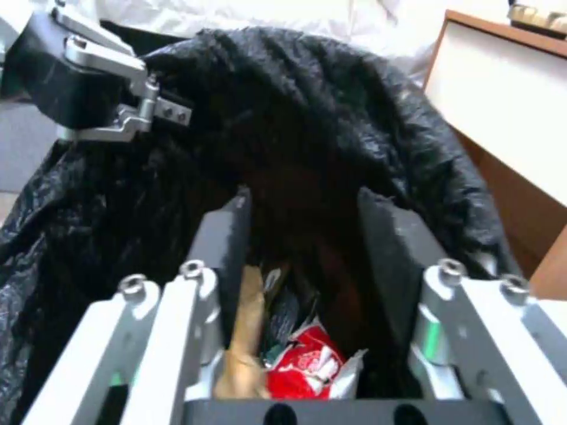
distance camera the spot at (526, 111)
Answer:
Somewhere near 0.508 meters.
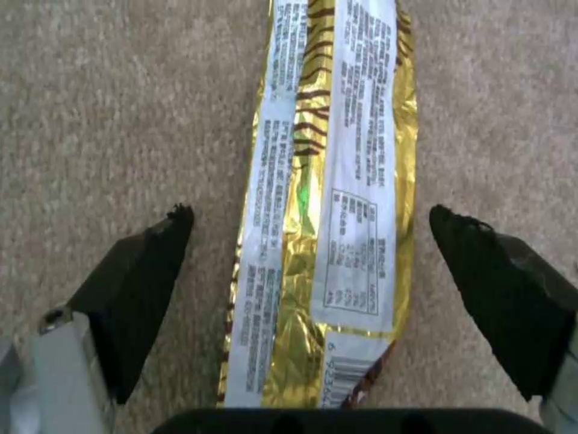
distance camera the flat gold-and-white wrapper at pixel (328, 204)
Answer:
Somewhere near 0.113 meters.
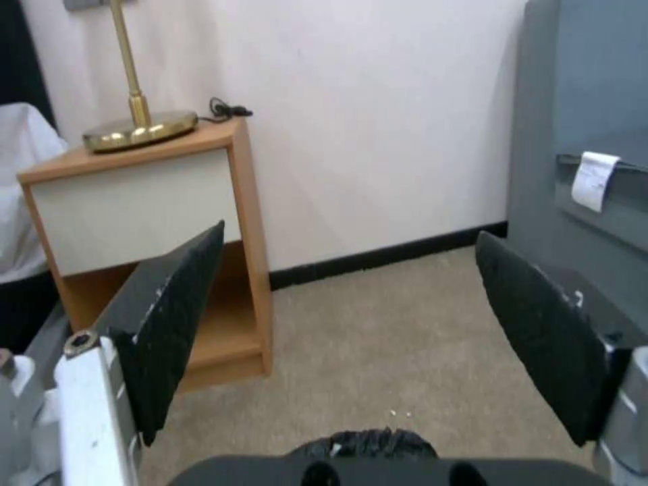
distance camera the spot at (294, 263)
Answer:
Somewhere near 1.074 meters.
